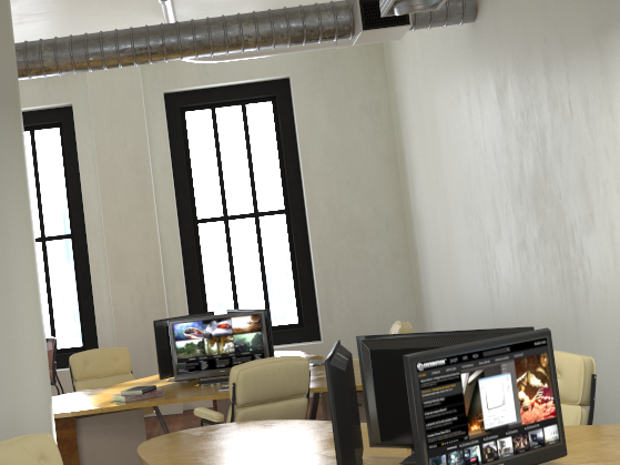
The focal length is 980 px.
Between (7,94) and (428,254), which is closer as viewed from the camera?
(7,94)

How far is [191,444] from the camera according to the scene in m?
5.34

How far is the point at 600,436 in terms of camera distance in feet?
15.4

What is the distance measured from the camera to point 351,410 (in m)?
3.88

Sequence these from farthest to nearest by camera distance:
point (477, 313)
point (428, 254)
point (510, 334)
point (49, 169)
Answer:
point (49, 169), point (428, 254), point (477, 313), point (510, 334)

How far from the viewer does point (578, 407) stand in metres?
5.53

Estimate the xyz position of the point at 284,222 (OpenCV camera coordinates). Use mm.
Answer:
(-544, -205, 20304)

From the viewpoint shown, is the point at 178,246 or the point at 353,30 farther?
the point at 178,246

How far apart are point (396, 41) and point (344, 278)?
2.88 metres

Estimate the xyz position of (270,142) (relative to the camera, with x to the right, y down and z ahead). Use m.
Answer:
(-0.84, -1.84, 20.31)

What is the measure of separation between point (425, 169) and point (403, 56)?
137cm

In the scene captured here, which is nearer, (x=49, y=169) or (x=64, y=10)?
(x=64, y=10)

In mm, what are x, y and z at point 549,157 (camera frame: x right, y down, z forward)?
(1605, -518, 7103)

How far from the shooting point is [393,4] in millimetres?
5094

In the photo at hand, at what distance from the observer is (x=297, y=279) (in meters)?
12.5

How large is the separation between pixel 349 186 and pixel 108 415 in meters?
5.56

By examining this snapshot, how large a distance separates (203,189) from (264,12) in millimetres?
11684

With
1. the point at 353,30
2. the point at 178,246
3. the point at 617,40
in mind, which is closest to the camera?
the point at 617,40

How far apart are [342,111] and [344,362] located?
8566 millimetres

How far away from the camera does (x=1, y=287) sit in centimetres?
542

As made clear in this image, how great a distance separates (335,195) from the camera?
40.4 feet

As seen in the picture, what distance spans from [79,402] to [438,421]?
4.64m

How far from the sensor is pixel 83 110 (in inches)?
474
